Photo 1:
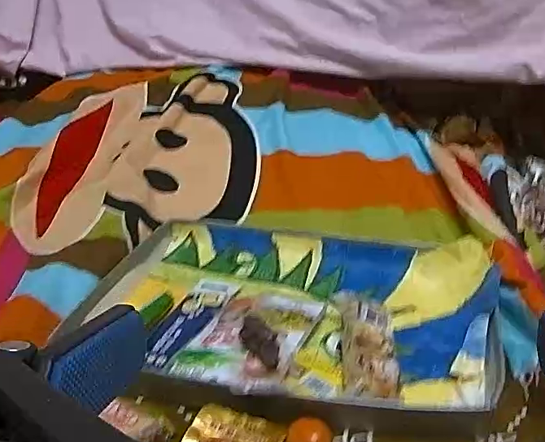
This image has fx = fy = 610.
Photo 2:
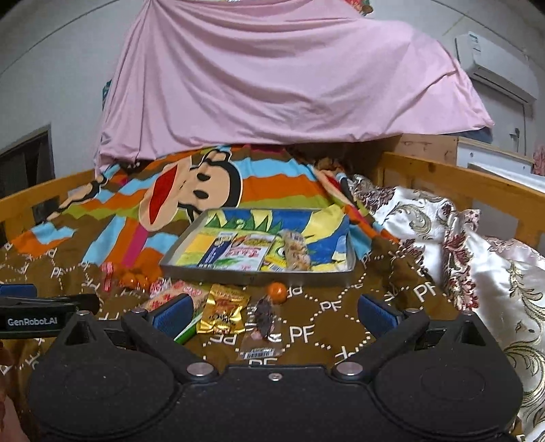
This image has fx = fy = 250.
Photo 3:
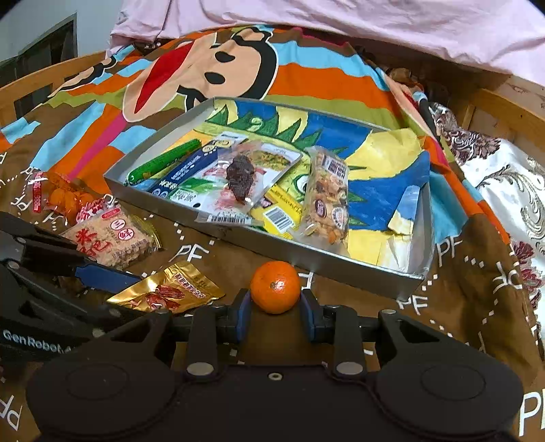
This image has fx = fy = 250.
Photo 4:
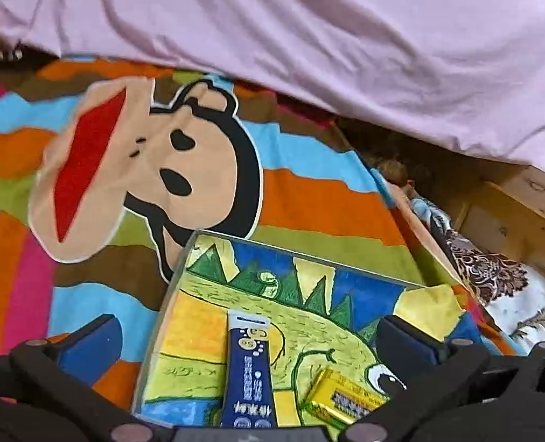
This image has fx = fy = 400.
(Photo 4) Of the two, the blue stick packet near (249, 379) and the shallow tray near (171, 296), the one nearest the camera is the blue stick packet.
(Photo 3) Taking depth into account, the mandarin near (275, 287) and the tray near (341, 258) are 2 in apart.
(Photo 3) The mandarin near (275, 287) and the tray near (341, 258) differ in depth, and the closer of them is the mandarin.
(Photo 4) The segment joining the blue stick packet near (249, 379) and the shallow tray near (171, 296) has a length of 4 in.
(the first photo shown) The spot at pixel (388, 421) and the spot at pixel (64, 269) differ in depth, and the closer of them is the spot at pixel (388, 421).
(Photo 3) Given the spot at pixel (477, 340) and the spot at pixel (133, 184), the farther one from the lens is the spot at pixel (133, 184).
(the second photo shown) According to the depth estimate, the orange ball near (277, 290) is 15 in from the camera.
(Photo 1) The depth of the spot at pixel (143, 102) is 32 in.
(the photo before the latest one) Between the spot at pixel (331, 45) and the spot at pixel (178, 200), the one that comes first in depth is the spot at pixel (178, 200).
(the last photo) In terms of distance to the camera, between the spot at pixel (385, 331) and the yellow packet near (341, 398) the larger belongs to the yellow packet near (341, 398).
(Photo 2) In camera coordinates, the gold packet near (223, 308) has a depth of 14 in.
